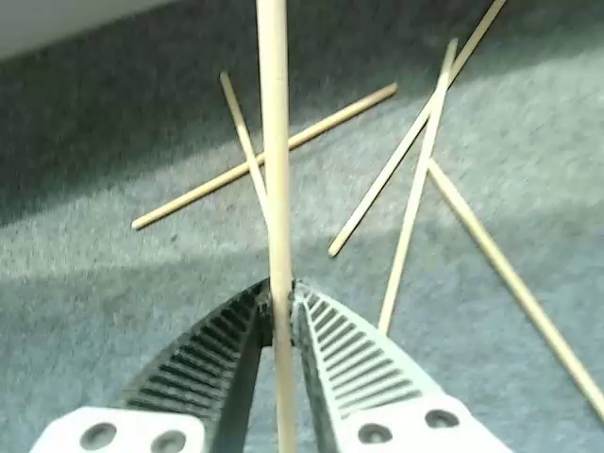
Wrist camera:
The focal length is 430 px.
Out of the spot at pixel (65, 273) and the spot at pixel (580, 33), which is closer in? the spot at pixel (580, 33)
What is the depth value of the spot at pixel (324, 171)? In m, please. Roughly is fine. around 0.27 meters
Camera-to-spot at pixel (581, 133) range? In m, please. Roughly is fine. around 0.23 meters
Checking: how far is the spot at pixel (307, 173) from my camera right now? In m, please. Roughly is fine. around 0.27 meters
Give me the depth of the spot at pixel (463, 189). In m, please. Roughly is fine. around 0.24 meters
